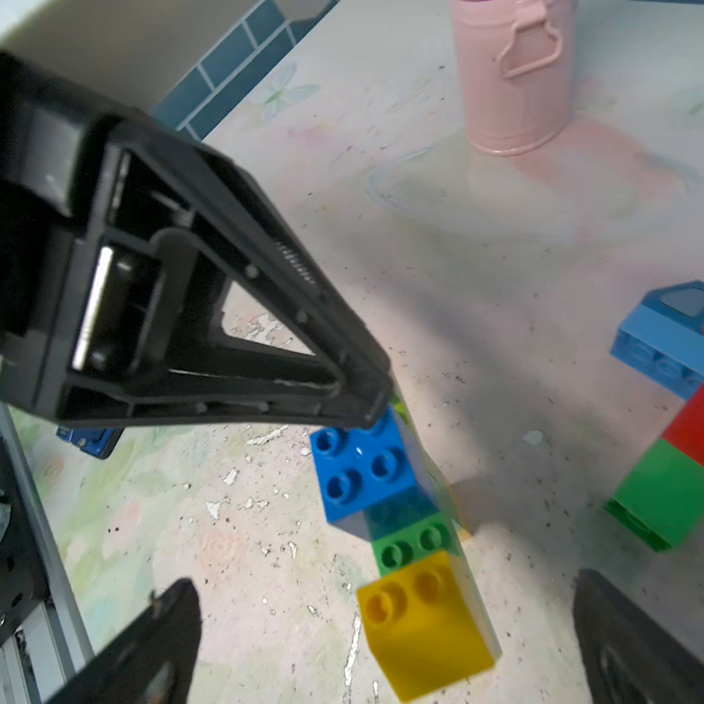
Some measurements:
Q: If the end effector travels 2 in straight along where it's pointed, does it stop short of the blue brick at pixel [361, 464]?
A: no
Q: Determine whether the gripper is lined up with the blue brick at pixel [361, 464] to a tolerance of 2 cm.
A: yes
